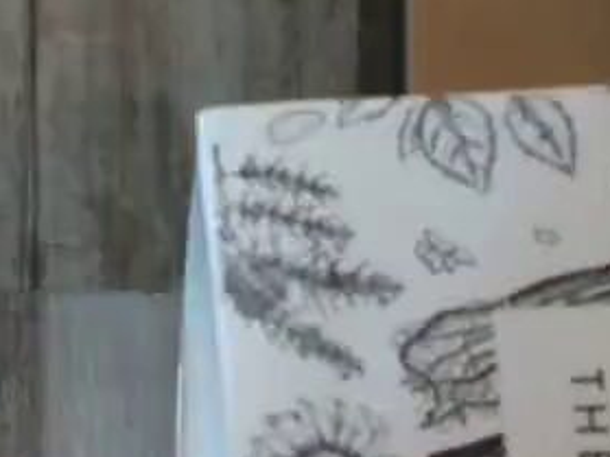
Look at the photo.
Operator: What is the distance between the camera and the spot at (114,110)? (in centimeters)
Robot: 41.1
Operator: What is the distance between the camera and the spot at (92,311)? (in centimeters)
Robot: 40.1
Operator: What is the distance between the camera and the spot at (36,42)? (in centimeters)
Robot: 41.0
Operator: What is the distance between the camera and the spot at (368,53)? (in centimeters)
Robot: 42.3
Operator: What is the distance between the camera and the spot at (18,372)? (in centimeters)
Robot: 39.5
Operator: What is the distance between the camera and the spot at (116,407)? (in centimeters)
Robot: 39.8
